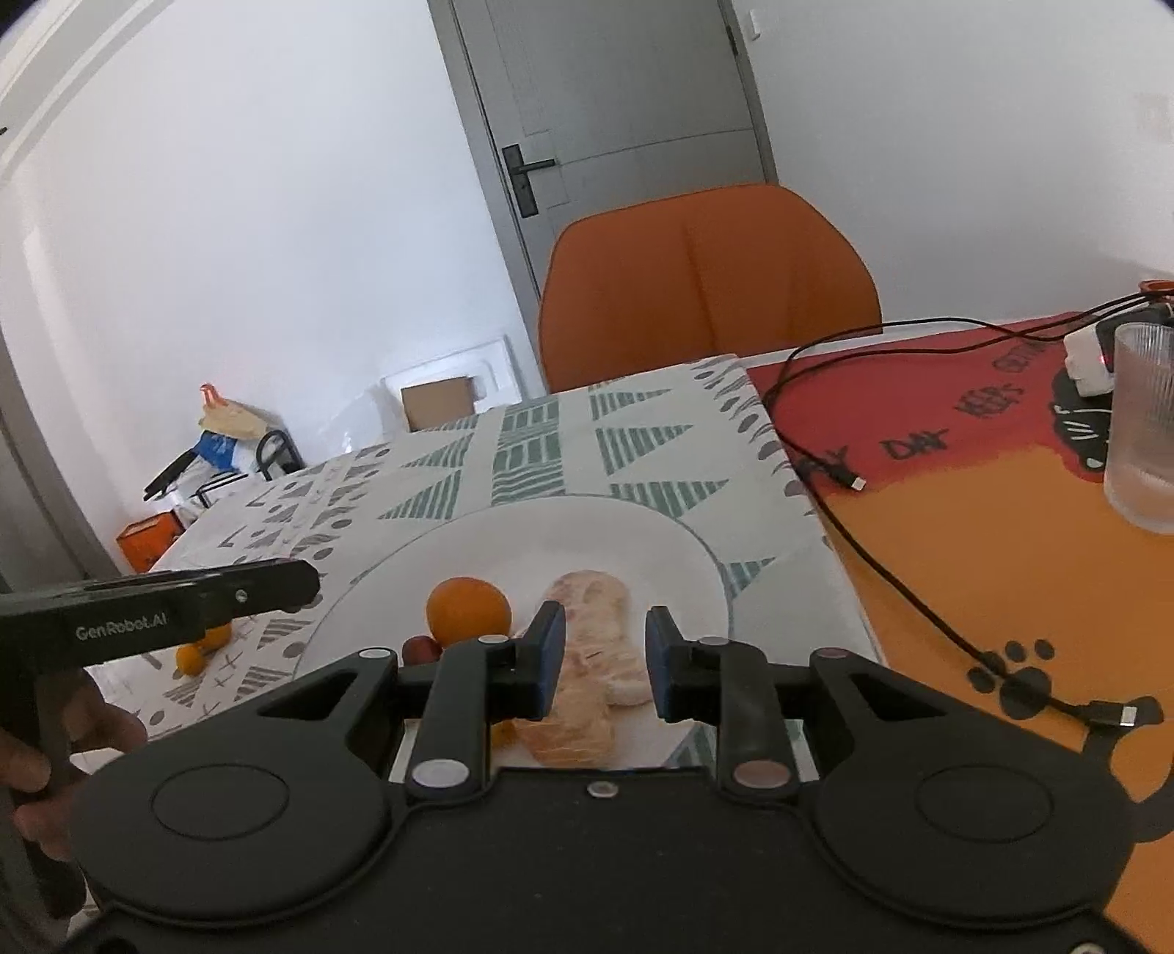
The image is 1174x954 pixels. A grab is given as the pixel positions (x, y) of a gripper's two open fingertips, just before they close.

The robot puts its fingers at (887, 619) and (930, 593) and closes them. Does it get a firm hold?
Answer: Yes

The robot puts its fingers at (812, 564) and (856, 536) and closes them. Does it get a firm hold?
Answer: No

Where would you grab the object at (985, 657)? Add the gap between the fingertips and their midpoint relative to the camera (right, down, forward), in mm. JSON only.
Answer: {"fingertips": [[876, 605], [914, 582]], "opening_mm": 26, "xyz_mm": [140, 52, 233]}

